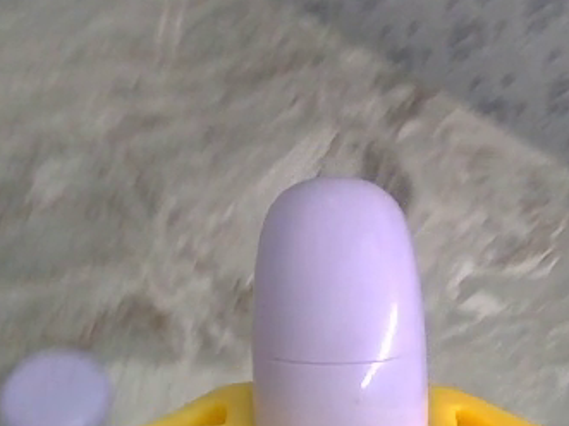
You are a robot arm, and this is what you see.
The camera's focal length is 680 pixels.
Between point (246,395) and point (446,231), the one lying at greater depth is point (446,231).
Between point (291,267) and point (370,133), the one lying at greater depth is point (370,133).
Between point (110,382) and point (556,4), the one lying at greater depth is point (556,4).
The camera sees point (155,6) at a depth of 25 in.
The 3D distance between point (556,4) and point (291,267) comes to 25 in.
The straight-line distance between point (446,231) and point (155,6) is 14 in.
